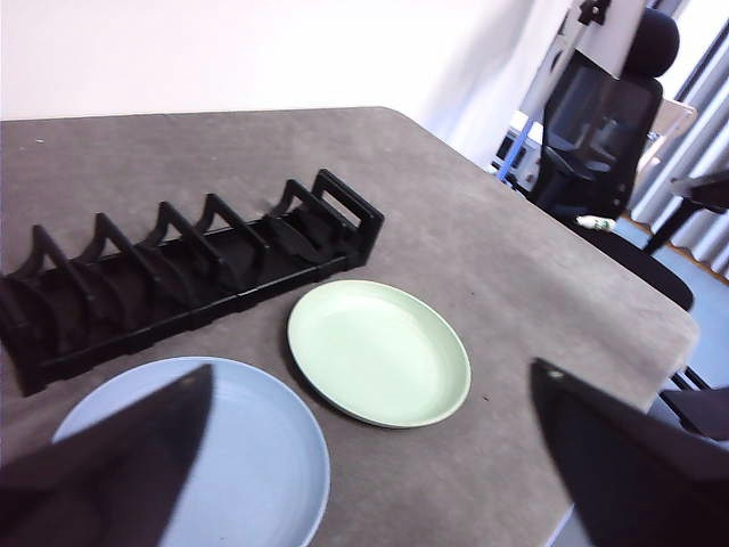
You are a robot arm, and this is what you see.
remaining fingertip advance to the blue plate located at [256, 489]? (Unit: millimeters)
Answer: 206 millimeters
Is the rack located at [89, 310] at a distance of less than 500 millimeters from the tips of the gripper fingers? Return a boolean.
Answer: True
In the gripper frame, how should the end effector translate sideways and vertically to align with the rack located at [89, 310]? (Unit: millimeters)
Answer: Left 224 millimeters / down 99 millimeters
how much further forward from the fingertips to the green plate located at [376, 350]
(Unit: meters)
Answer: 0.39 meters
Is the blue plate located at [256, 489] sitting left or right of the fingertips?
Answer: Left
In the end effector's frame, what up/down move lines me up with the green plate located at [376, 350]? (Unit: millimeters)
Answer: Down 206 millimeters
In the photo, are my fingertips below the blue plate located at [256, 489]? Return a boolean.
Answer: False
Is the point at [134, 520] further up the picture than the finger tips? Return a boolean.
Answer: False
